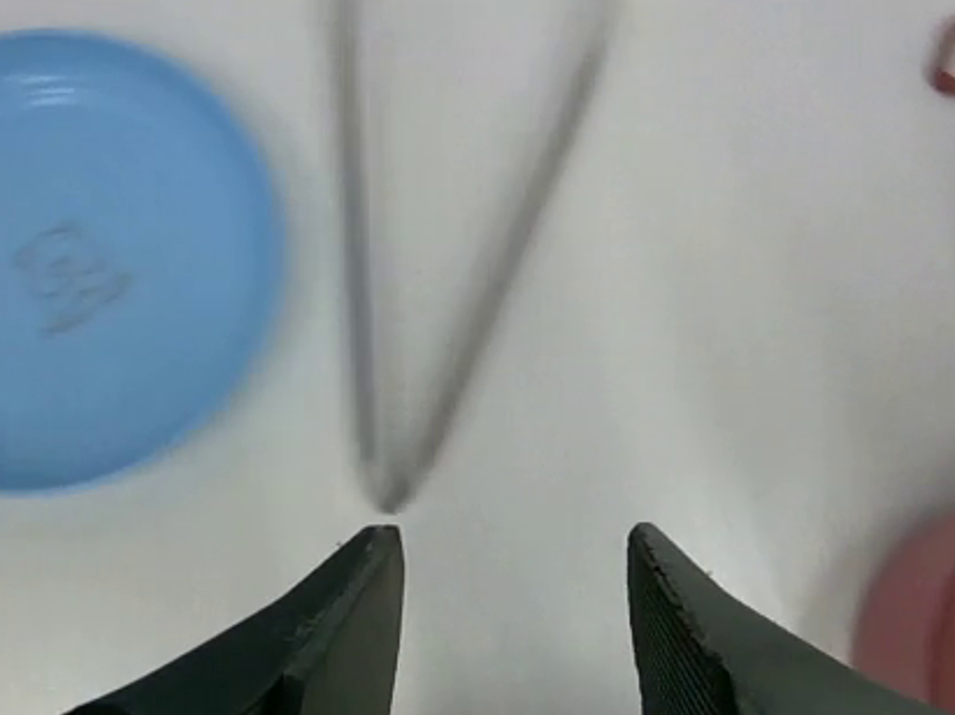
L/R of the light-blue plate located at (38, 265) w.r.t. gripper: Left.
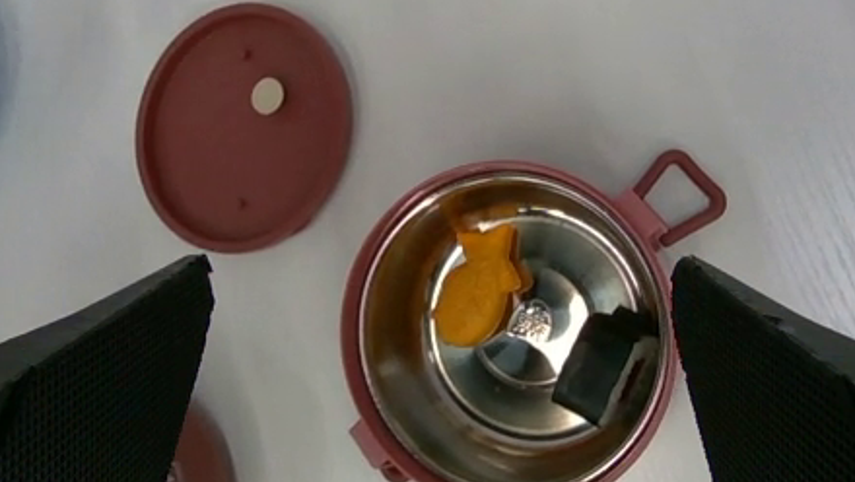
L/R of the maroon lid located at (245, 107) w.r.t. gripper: Left.
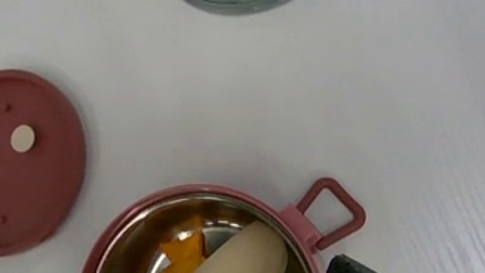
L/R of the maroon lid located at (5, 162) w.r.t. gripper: Left.
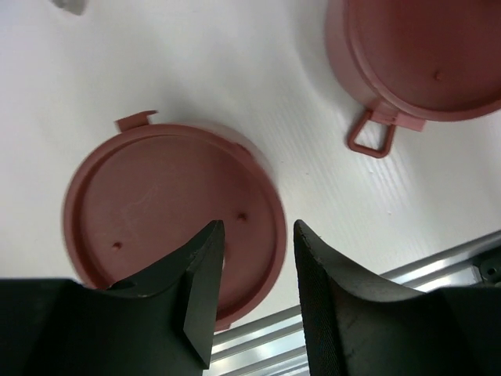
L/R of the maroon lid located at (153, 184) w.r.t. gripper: Left.
